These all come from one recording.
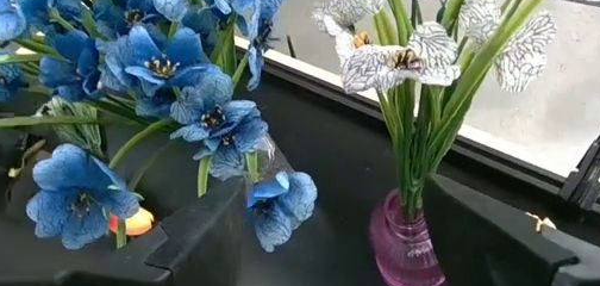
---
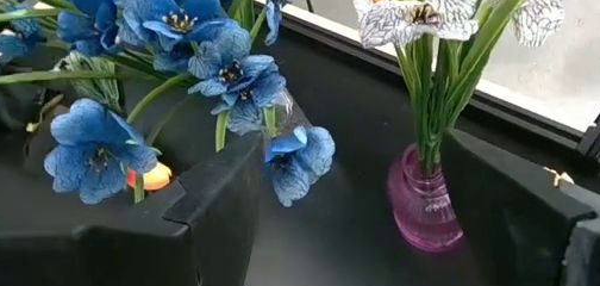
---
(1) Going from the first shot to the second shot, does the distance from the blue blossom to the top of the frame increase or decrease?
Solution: Decrease
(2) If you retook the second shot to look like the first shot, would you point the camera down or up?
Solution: Up
